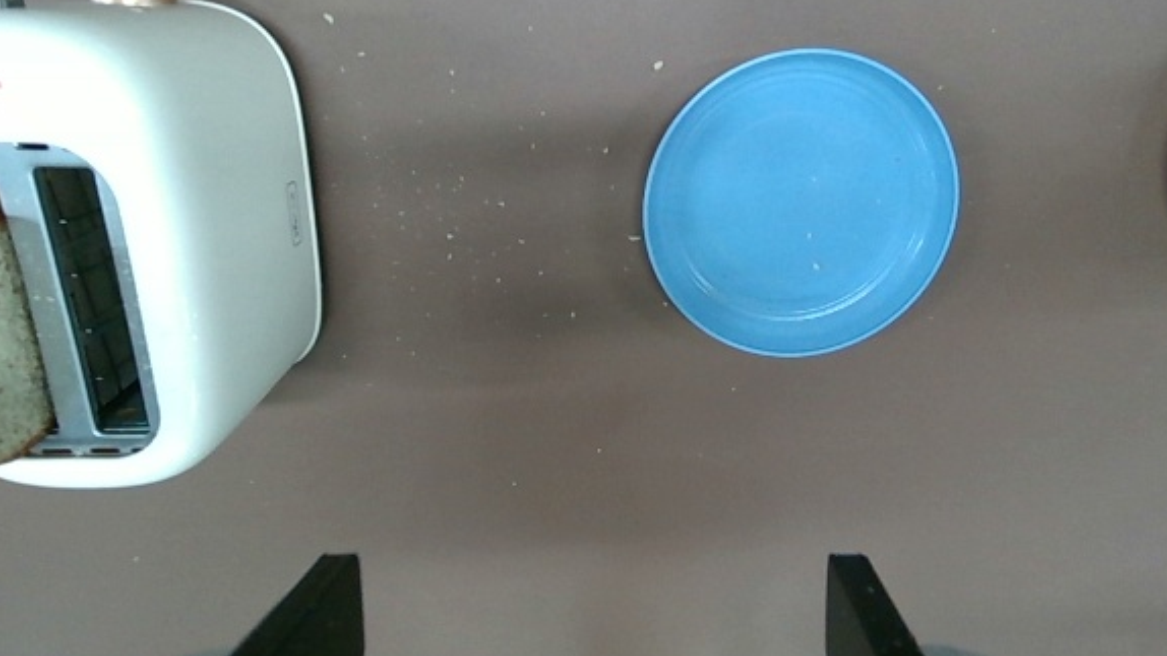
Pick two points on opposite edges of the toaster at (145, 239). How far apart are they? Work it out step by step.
Physical size ≈ 16.3 cm
Opposite edges: (16, 242), (318, 237)
Size in the image = √((318 - 16)² + (242 - 237)²) = 302 px
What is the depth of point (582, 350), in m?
0.544
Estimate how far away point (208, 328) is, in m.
0.366
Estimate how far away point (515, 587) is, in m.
0.610
